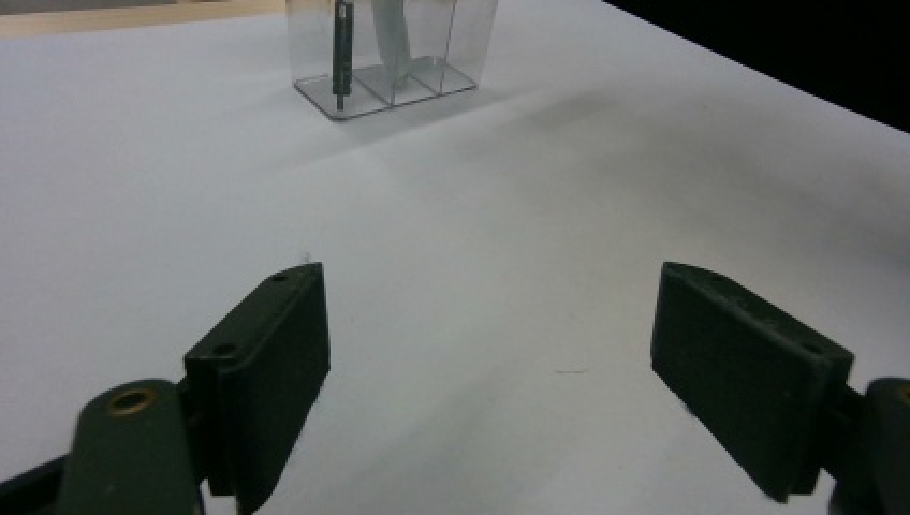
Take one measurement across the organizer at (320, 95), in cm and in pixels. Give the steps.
True size ≈ 13.3 cm
Edges: (290, 60), (483, 60)
Size in the image = 483 - 290 = 193 px
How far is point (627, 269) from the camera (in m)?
0.235
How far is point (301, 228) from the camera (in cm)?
21.6
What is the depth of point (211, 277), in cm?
18.7
